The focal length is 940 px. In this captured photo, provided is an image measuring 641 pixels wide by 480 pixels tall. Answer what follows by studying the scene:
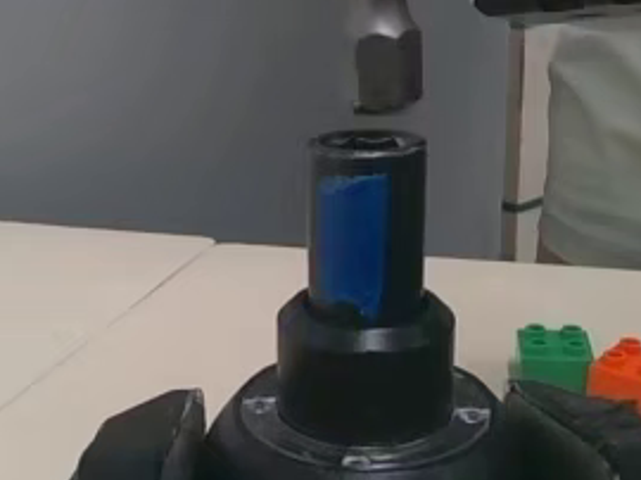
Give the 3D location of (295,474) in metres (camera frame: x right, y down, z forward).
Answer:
(-0.002, 0.020, 0.080)

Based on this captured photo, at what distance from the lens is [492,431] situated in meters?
0.09

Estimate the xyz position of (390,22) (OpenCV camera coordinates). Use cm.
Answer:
(0.5, -1.7, 7.6)

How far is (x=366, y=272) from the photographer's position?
81mm

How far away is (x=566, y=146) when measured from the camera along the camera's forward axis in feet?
2.67

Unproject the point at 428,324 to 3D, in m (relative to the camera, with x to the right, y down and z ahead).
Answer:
(0.009, 0.008, 0.083)

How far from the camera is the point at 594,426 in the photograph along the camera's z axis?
8.0 centimetres

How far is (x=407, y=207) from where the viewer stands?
80 mm

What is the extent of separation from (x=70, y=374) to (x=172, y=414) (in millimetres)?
376

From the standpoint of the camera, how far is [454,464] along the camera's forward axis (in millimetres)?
81

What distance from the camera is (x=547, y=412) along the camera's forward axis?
0.283ft

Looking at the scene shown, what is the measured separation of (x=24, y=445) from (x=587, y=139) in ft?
1.86

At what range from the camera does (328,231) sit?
3.19 inches

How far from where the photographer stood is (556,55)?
0.80 meters

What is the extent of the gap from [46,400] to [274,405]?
356 mm
